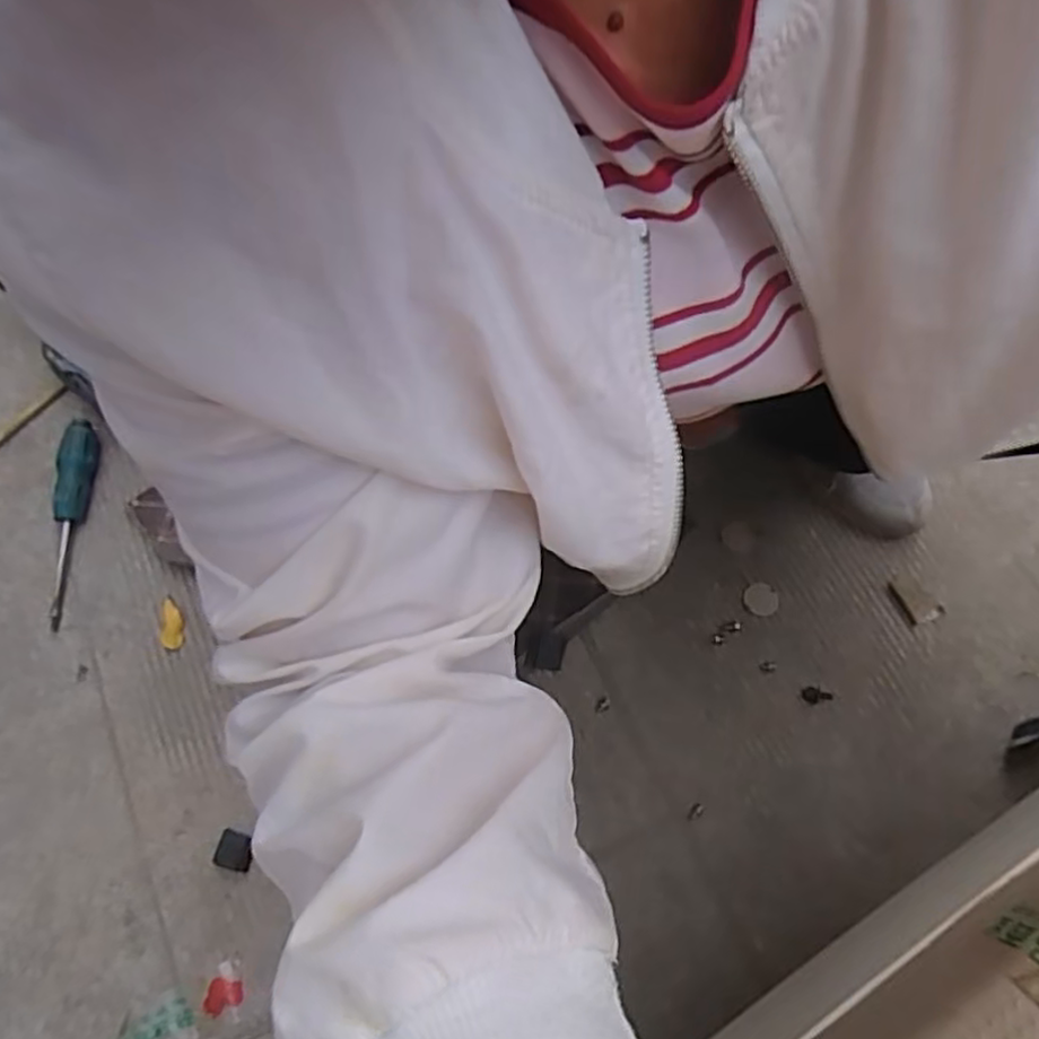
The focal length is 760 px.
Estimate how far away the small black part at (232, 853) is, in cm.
59.8
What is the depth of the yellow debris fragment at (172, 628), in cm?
66.8
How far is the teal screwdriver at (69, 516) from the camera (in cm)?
69.0
